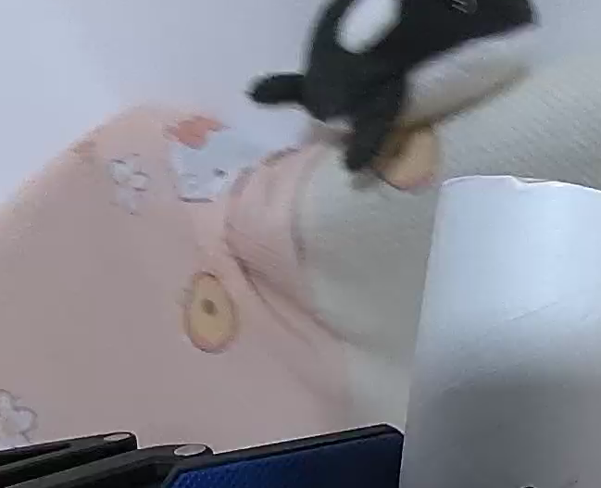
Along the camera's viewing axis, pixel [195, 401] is 51 cm out.
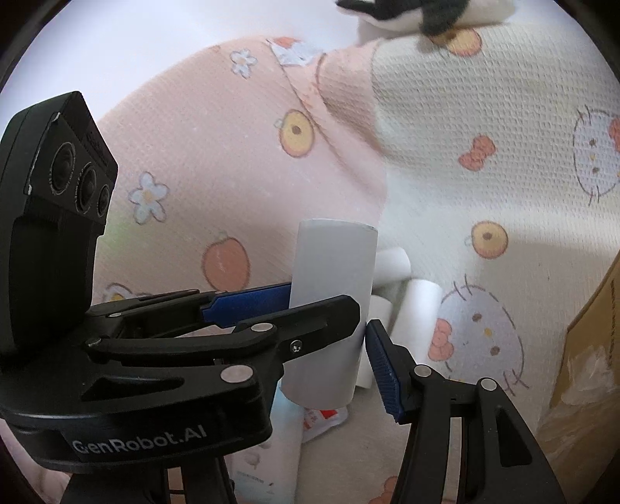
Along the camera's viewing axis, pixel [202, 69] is 24 cm out.
